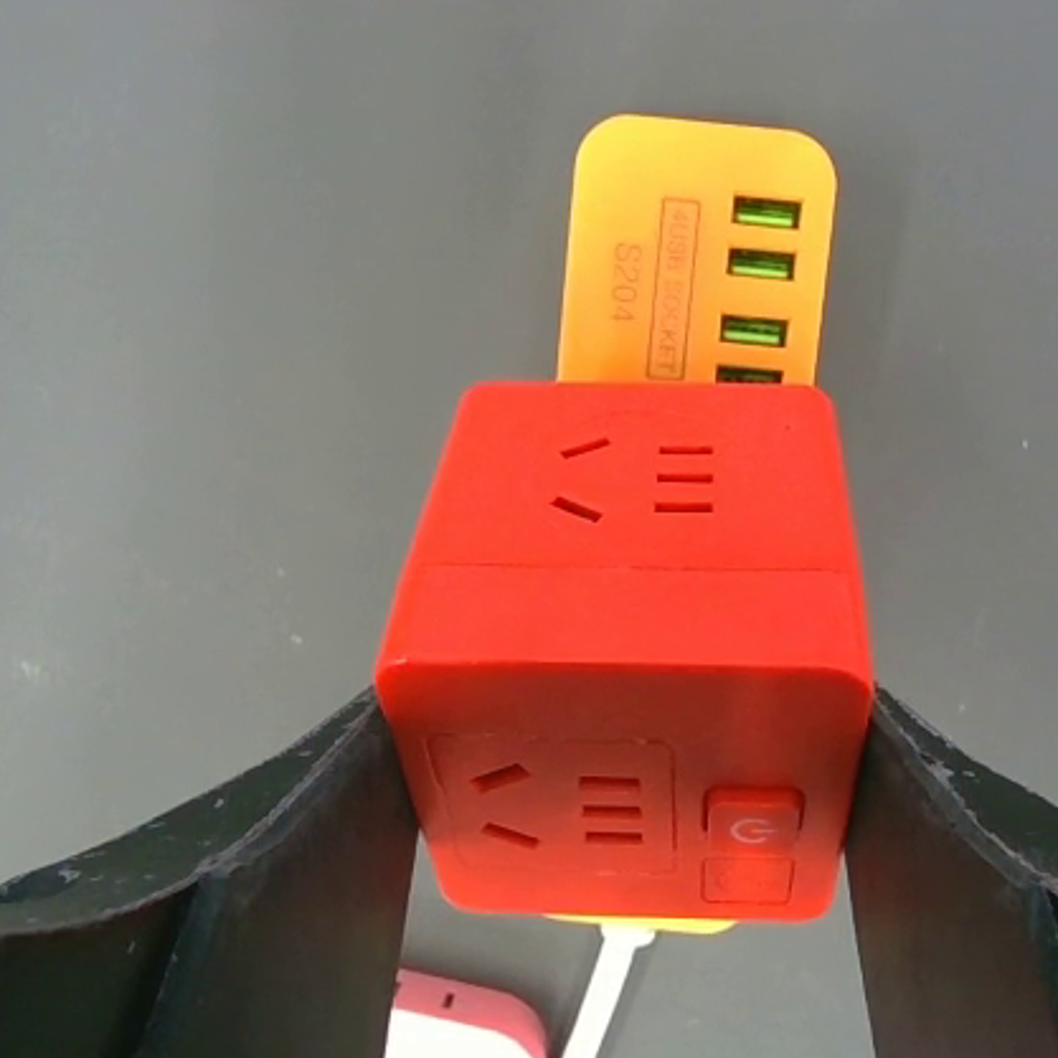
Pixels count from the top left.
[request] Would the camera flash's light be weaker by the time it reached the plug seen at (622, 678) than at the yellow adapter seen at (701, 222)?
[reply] No
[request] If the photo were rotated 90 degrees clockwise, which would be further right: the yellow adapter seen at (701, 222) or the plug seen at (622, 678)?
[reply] The yellow adapter
